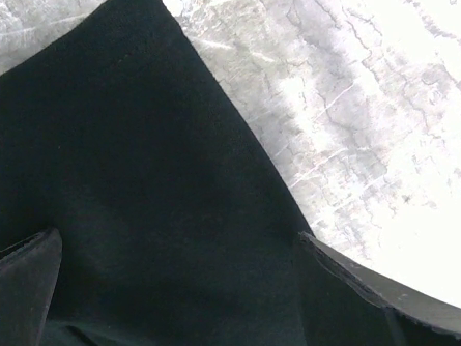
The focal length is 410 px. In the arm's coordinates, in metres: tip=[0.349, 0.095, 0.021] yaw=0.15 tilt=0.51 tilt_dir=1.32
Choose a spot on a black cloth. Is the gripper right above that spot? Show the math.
Black cloth: at (110, 142)
Where the gripper would land: (170, 229)
Gap right in the image ≈ -0.021 m
Gap up in the image ≈ 0.037 m
Image right, in the arm's axes = (cos(yaw), sin(yaw)) = (cos(0.15), sin(0.15)) = (0.989, 0.149)
Image up, in the arm's axes = (-sin(yaw), cos(yaw)) = (-0.149, 0.989)
Move = gap right × image right + gap up × image up = -0.021 × (0.989, 0.149) + 0.037 × (-0.149, 0.989) = (-0.026, 0.033) m
Target = tip + move = (0.349, 0.095) + (-0.026, 0.033) = (0.323, 0.128) m
Length of the move = √((-0.026)² + 0.033²) = 0.042 m
Lined up (within 0.02 m)? 0.042 ≥ 0.02, so no
